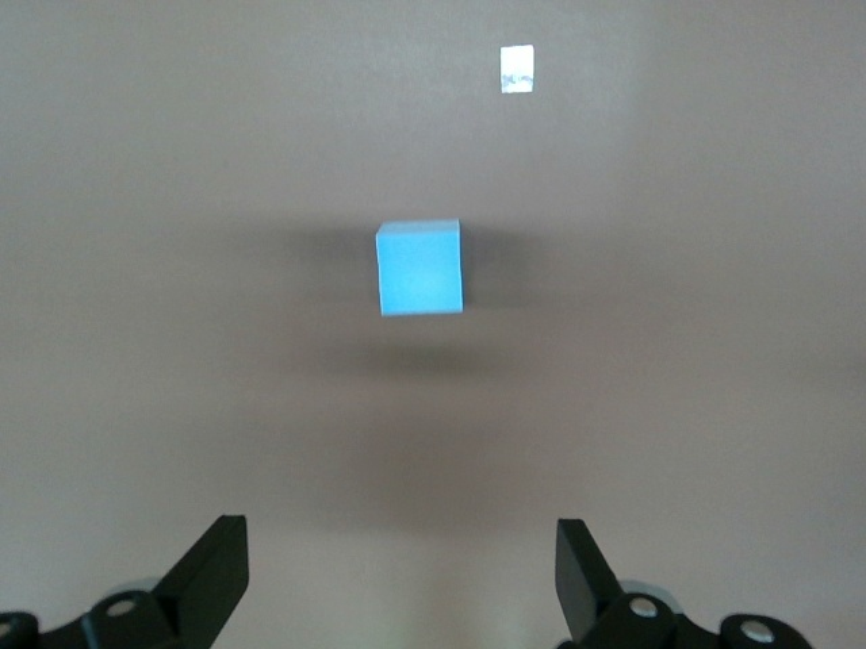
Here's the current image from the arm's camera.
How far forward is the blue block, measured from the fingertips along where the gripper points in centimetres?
21.9 centimeters

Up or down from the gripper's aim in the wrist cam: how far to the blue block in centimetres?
up 10.0 centimeters

